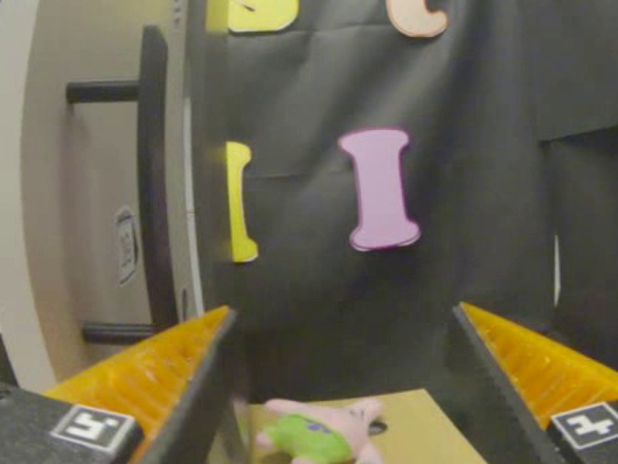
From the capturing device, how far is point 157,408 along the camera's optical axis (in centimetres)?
10.1

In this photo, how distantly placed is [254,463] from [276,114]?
0.822 m

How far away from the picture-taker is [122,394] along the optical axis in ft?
0.337

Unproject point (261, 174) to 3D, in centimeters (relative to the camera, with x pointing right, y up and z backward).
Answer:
(-10.5, 14.3, -96.4)

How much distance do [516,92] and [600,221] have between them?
419 mm

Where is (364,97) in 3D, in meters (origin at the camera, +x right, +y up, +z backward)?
(0.126, 0.347, -0.953)

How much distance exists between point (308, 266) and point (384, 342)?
0.942 ft

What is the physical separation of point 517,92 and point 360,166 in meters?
0.450

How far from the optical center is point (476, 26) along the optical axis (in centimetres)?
93.5

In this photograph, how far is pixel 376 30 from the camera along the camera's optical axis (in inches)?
36.55

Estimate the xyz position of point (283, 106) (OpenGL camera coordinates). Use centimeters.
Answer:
(-5.9, 32.0, -94.7)

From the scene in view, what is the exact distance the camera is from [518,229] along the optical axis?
38.64 inches

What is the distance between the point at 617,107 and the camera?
2.221 ft

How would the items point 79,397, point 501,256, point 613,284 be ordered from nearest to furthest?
1. point 79,397
2. point 613,284
3. point 501,256

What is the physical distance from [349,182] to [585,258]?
58.8 cm

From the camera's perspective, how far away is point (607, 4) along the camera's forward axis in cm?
61.2

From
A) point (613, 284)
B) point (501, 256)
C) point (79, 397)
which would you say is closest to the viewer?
point (79, 397)

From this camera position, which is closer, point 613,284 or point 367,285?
point 613,284

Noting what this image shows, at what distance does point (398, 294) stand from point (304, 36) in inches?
28.64

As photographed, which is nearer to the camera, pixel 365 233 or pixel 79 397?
pixel 79 397

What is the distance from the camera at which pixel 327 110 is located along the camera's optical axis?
949 millimetres

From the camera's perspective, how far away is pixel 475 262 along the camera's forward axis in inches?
39.42
